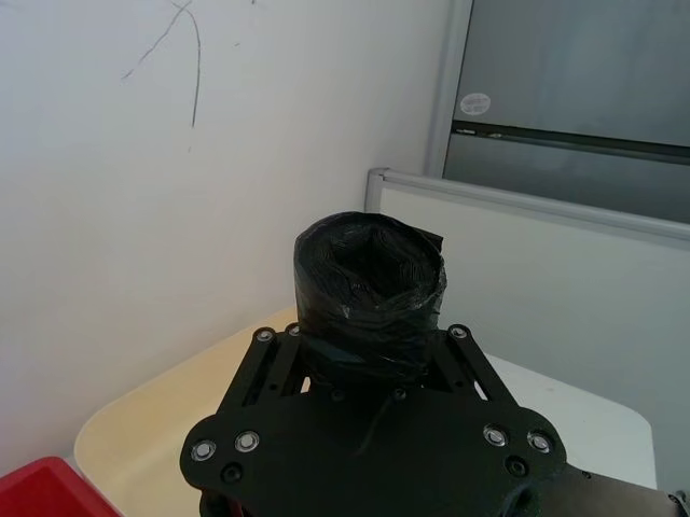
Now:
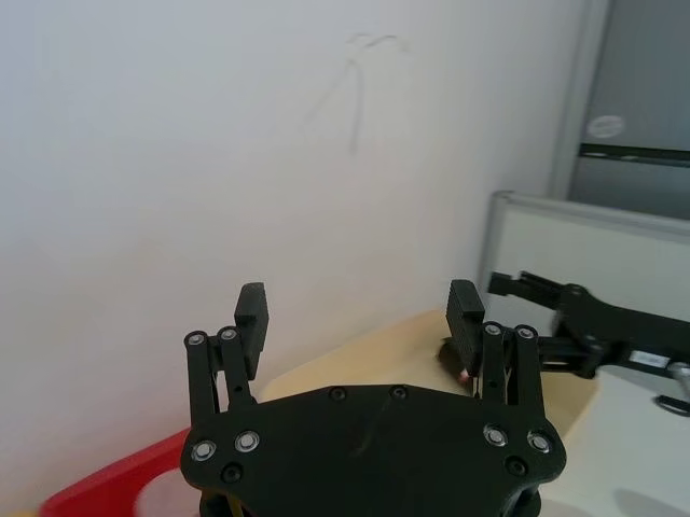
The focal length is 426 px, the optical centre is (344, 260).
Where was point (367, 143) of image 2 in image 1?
[213, 110]
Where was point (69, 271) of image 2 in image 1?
out of view
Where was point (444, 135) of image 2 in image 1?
[310, 104]
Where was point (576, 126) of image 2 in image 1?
[449, 103]
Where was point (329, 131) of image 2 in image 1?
[158, 93]
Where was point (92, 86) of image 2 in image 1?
out of view
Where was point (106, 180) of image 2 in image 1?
out of view
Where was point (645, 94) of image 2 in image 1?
[509, 73]
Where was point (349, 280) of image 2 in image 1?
[205, 271]
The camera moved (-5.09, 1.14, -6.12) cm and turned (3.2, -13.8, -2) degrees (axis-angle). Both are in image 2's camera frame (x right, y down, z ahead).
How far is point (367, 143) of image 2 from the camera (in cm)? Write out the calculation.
Same point in image 1: (213, 110)
Lens distortion: small
With the camera's turn undone = (213, 110) rotated by (-3.2, 13.8, 2) degrees = (325, 139)
Shift in x = 325 - 367 = -42 px
Pixels from centre = 325 - 344 = -19 px
Depth = (focal length * move right - pixels from centre * move ahead) / shift = (426 * (-5.09) - (-19) * (-6.12)) / (-42) = (-2168.34 - 116.28) / (-42) = -2284.62 / (-42) = 54.4 cm
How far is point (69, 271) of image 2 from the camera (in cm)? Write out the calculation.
Same point in image 1: out of view, so can't triangulate
Depth by eye: about 34.4 cm
